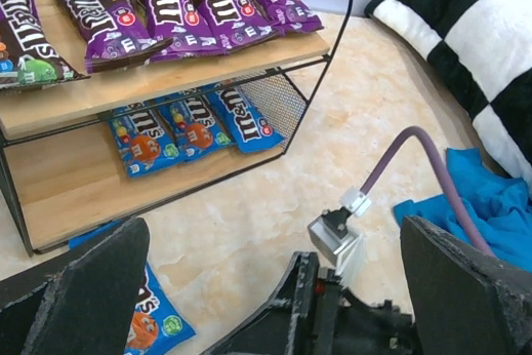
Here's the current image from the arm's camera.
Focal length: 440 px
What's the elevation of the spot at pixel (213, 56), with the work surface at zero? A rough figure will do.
It's 17 cm up.
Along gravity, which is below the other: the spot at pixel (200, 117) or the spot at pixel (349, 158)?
The spot at pixel (349, 158) is lower.
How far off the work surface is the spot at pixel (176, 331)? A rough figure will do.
Its height is 2 cm.
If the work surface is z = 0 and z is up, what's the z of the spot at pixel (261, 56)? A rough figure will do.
Its height is 17 cm.
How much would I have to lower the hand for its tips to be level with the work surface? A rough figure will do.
The tips are 28 cm up.
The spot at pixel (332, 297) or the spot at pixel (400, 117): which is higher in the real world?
It's the spot at pixel (332, 297).
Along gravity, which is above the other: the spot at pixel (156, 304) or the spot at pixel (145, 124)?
The spot at pixel (145, 124) is higher.
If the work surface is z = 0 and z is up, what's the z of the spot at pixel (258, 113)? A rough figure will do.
Its height is 3 cm.
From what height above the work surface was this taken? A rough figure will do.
The camera is at 41 cm.
